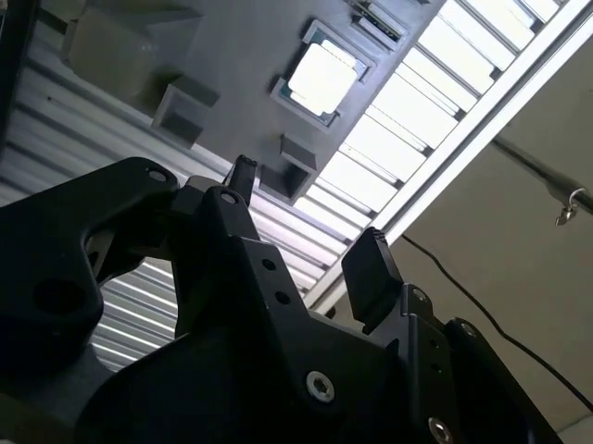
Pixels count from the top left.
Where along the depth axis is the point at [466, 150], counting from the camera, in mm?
Around 328 millimetres.
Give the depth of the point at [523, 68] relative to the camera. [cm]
About 29.5 centimetres.
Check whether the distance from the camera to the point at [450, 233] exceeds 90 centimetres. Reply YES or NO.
YES
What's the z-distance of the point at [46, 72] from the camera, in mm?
About 290 millimetres.
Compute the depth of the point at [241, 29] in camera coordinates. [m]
Looks like 0.271 metres.
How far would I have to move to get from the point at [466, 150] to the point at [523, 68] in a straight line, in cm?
Just about 7.6 centimetres.
